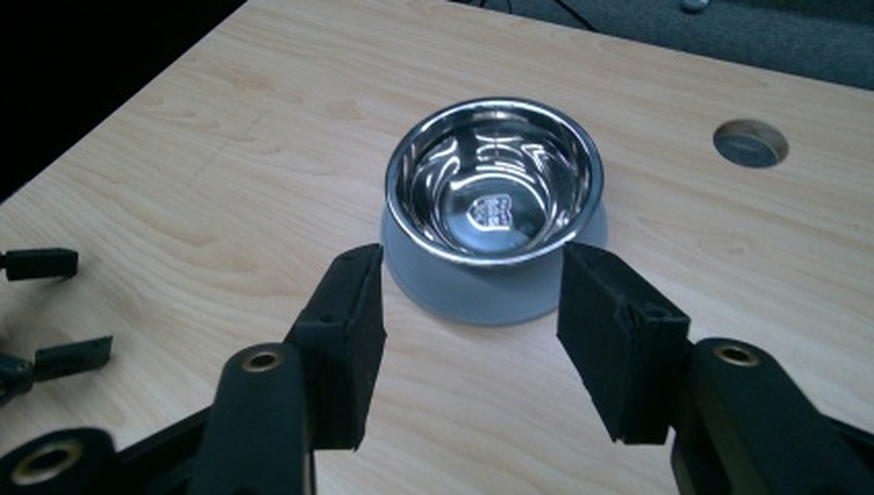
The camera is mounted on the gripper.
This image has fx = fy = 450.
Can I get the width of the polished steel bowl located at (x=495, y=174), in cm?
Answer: 13.4 cm.
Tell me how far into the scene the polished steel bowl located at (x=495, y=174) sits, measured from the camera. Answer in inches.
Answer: 13.0 in.
